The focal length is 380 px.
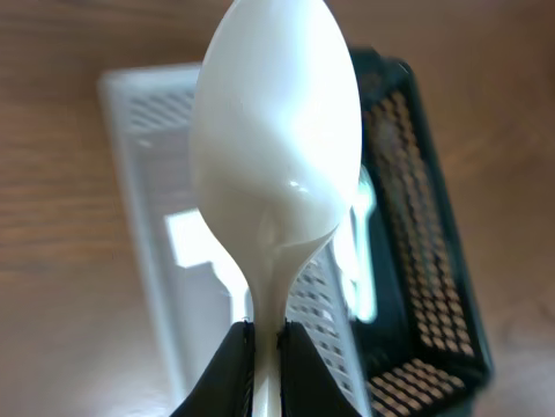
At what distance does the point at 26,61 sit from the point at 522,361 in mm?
604

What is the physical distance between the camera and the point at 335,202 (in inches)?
3.30

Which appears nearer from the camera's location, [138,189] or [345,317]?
[345,317]

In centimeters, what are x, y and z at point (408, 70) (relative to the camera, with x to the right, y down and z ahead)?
(11.4, -12.1, 33.1)

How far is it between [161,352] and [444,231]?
26.3 cm

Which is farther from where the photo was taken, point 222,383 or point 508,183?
point 508,183

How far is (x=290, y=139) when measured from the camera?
0.078 metres

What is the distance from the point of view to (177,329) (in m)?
0.317

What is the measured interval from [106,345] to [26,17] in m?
0.281

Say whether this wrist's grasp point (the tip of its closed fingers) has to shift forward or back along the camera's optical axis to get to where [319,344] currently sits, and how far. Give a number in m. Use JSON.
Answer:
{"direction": "forward", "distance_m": 0.214}

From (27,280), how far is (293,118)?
0.293 m

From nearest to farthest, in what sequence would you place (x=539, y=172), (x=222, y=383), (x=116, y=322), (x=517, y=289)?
(x=222, y=383), (x=116, y=322), (x=517, y=289), (x=539, y=172)

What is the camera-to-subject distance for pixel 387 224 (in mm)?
392

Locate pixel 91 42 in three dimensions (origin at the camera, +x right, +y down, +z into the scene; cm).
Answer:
(-16.3, -14.6, 32.1)

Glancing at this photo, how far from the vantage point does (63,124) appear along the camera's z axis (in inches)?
11.99

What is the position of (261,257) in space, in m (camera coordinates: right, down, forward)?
(-0.004, 0.011, 0.087)

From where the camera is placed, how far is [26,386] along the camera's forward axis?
272mm

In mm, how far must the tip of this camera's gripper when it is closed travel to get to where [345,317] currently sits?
189

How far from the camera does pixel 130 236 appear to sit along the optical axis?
12.30 inches

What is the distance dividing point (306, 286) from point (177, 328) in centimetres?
11.6

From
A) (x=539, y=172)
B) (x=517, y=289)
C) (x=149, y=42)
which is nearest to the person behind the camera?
(x=149, y=42)

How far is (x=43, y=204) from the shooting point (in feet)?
0.958

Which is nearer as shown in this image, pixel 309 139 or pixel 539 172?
pixel 309 139

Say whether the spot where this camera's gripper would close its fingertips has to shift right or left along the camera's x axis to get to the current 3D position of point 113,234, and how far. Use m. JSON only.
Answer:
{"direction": "left", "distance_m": 0.132}

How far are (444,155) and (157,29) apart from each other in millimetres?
344

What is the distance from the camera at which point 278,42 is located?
7.5 cm

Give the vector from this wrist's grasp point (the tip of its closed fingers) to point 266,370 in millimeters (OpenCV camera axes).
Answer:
(2, 7, 1)
